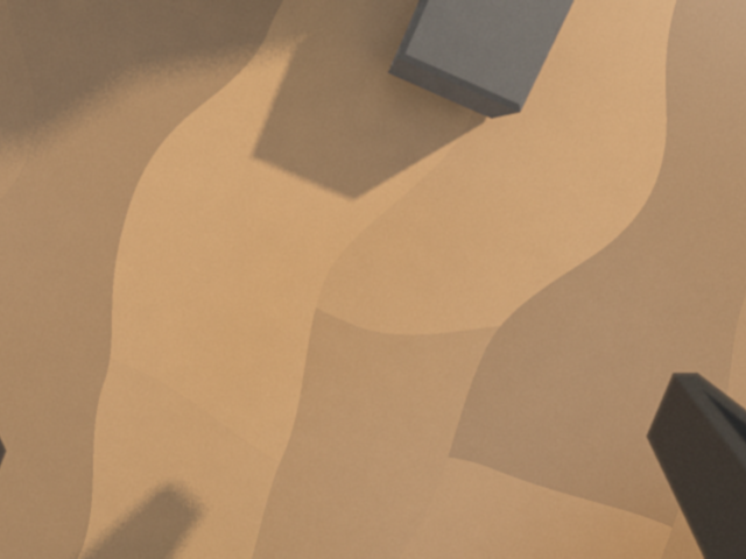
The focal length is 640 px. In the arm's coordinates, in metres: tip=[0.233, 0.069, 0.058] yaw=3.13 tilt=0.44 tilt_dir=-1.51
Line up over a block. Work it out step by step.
Block: at (479, 50)
Where the gripper would land: (329, 301)
Gap right in the image ≈ 0.032 m
Gap up in the image ≈ 0.058 m
Image right, in the arm's axes = (cos(yaw), sin(yaw)) = (cos(3.13), sin(3.13)) = (-1.000, 0.012)
Image up, in the arm's axes = (-sin(yaw), cos(yaw)) = (-0.012, -1.000)
Move = gap right · image right + gap up · image up = 0.032 · (-1.000, 0.012) + 0.058 · (-0.012, -1.000) = (-0.033, -0.058) m
New position = tip + move = (0.233, 0.069) + (-0.033, -0.058) = (0.200, 0.011) m
Distance to move = √((-0.033)² + (-0.058)²) = 0.067 m
Lined up before the move (within 0.02 m)? 0.067 ≥ 0.02, so no
